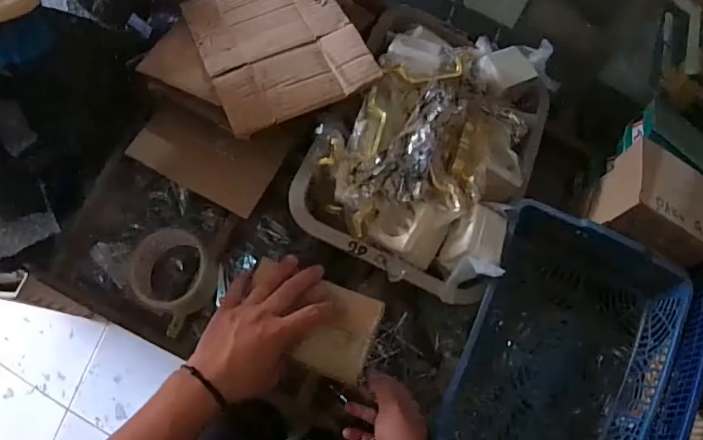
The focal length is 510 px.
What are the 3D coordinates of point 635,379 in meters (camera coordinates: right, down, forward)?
(0.349, 0.173, 0.522)

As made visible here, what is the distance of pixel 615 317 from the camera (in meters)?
0.555

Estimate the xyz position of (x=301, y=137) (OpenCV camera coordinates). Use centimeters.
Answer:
(-5.7, -9.7, 59.4)

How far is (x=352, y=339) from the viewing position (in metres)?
0.473

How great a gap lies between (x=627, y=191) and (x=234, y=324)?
0.414m

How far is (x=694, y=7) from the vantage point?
549mm

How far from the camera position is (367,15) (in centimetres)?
60.4

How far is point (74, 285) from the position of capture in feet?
1.802

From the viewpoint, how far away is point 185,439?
0.358 m

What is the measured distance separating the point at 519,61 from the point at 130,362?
3.859ft

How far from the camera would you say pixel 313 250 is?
0.616 m

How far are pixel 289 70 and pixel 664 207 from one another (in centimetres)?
40.9

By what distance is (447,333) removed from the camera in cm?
58.2

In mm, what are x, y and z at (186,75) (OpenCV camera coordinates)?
(-176, -164, 526)

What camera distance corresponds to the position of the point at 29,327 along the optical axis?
124.5cm
